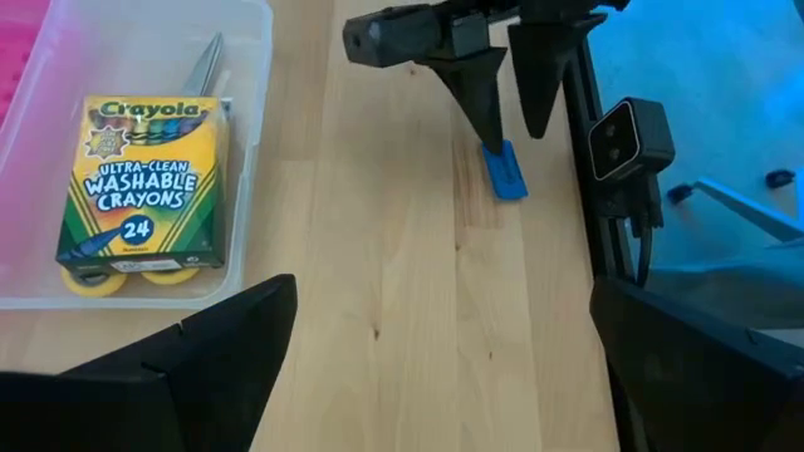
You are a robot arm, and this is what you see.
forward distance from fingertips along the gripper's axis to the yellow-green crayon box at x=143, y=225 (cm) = 10
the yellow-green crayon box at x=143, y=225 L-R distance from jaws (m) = left 0.14
